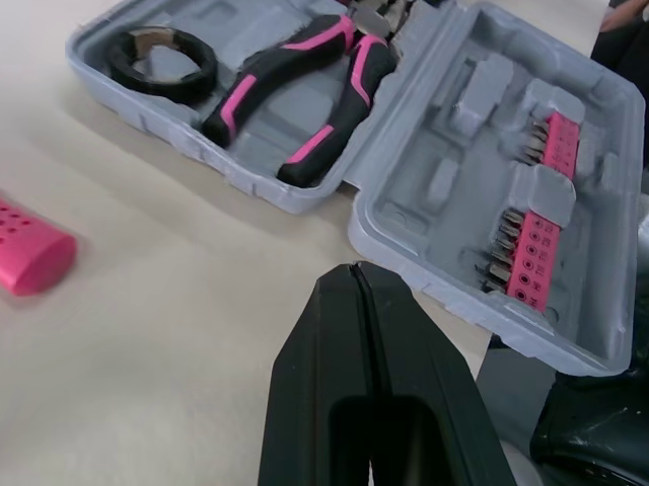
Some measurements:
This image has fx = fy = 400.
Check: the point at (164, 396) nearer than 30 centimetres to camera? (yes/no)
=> yes
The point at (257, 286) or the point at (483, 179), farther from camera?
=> point at (483, 179)
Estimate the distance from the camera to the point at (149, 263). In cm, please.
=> 14.3
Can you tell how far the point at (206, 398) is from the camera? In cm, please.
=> 12.7
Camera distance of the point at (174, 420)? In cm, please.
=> 12.2
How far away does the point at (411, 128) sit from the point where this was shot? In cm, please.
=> 17.9
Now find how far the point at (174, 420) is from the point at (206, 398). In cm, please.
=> 1.1
